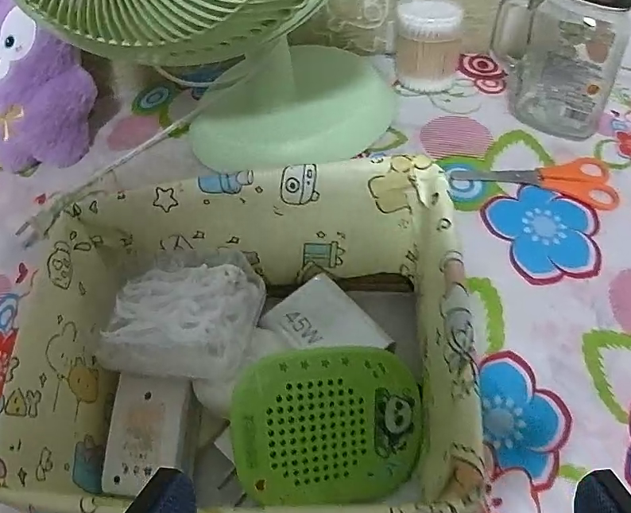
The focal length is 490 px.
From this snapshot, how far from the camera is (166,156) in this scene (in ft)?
1.328

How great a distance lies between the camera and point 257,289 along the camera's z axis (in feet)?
0.772

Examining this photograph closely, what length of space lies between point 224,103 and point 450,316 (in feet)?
0.976

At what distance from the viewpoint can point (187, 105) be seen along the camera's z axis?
450 millimetres

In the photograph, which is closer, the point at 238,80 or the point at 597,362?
the point at 597,362

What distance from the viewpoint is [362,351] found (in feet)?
0.713

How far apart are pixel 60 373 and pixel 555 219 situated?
317 mm

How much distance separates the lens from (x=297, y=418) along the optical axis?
0.202 meters

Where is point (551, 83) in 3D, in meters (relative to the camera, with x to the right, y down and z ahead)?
(0.171, -0.138, 0.324)

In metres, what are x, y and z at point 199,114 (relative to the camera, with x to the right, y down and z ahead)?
(-0.102, -0.125, 0.406)

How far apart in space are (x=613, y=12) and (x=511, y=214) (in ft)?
0.552

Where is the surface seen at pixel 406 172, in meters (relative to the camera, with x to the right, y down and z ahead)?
(0.040, -0.039, 0.216)

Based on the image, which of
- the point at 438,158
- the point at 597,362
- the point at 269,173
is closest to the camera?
the point at 269,173

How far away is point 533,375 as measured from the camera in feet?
0.810

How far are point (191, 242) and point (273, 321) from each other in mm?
60

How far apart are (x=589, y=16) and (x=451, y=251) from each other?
9.09 inches

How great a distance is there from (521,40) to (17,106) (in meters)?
0.432

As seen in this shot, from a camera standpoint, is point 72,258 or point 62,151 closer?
point 72,258

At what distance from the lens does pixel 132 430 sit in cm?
22.3

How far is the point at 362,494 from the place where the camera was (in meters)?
0.205

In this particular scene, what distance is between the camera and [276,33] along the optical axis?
0.261 metres

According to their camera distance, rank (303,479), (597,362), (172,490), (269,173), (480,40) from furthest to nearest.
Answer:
1. (480,40)
2. (597,362)
3. (269,173)
4. (303,479)
5. (172,490)

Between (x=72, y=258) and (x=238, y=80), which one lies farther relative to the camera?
(x=238, y=80)
